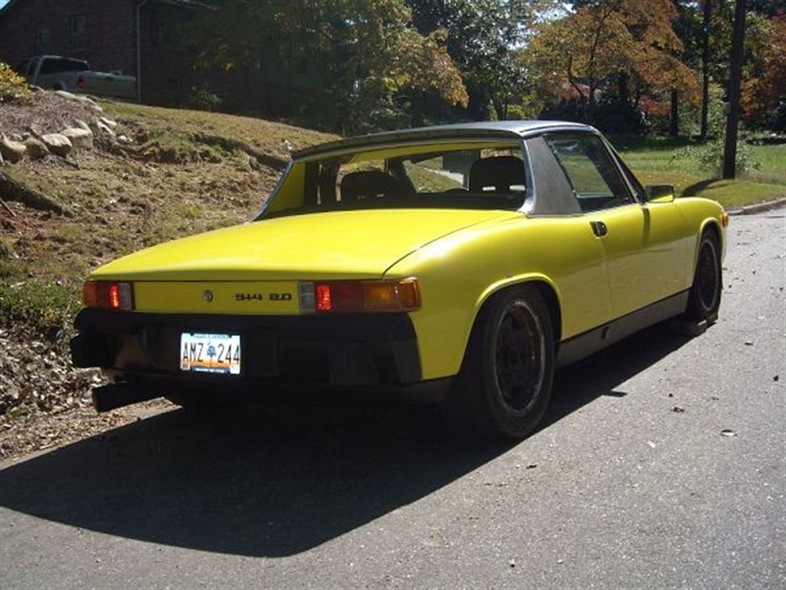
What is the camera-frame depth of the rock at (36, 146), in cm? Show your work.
Edges: (31, 136), (39, 159)
Real size across the view ≈ 22.8 cm
Size in pixels = √((39 - 31)² + (159 - 136)²) = 24 px
Focal length ≈ 1000 px
Distance = focal length × real size / size in pixels = 1000 × 22.8 / 24 = 950.0 cm
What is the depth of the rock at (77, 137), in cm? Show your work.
Edges: (60, 133), (93, 134)
Real size across the view ≈ 33.3 cm
Size in pixels = √((93 - 60)² + (134 - 133)²) = 33 px
Distance = focal length × real size / size in pixels = 1000 × 33.3 / 33 = 1009.1 cm
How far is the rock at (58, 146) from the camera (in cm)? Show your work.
Edges: (41, 141), (71, 141)
Real size across the view ≈ 29.2 cm
Size in pixels = 71 - 41 = 30 px
Distance = focal length × real size / size in pixels = 1000 × 29.2 / 30 = 973.3 cm
